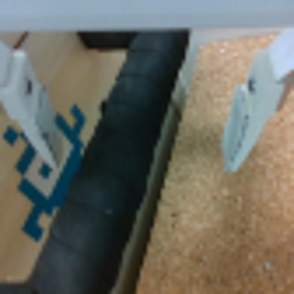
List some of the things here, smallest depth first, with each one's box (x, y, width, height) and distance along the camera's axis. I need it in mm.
- black foam tube: [32, 32, 157, 262], 134 mm
- wooden board: [0, 32, 126, 252], 247 mm
- cork board: [136, 35, 158, 259], 291 mm

